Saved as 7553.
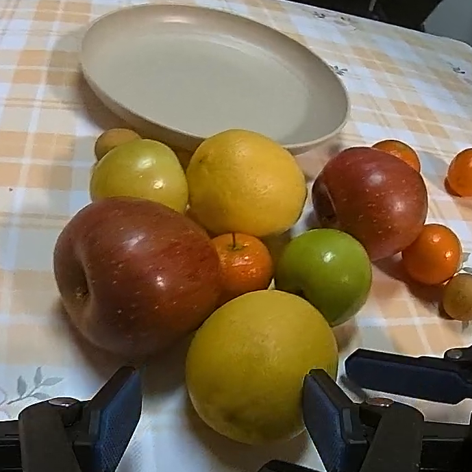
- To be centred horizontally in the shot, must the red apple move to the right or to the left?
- Right
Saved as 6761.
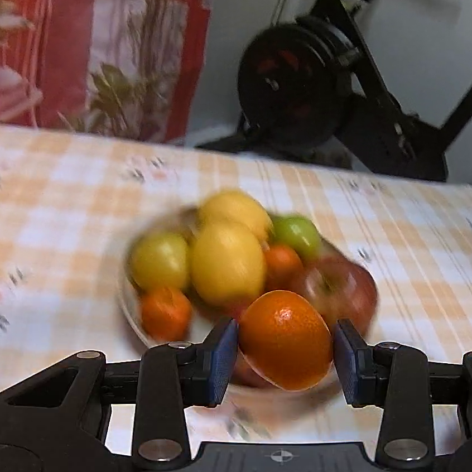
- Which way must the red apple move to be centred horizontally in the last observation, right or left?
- Left
